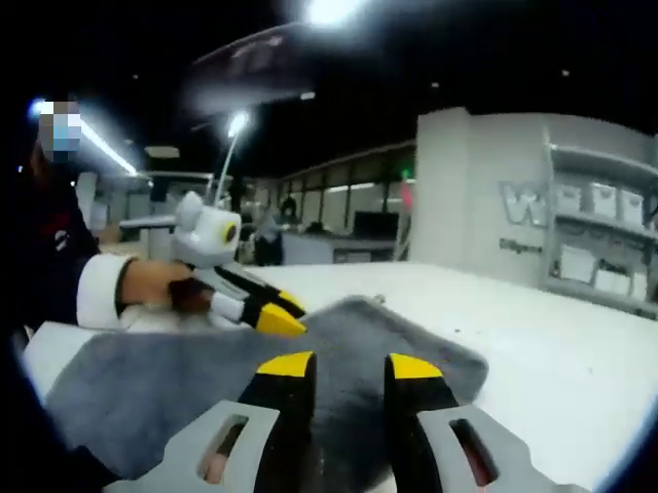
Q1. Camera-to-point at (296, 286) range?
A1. 0.45 m

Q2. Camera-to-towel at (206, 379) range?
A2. 0.12 m

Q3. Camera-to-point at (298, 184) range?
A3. 5.17 m

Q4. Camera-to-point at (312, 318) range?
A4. 0.23 m

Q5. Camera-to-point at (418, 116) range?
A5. 2.43 m

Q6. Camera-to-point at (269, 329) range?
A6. 0.20 m

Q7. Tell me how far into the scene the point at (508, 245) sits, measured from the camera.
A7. 1.91 m

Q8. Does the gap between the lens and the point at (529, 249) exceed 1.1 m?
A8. yes

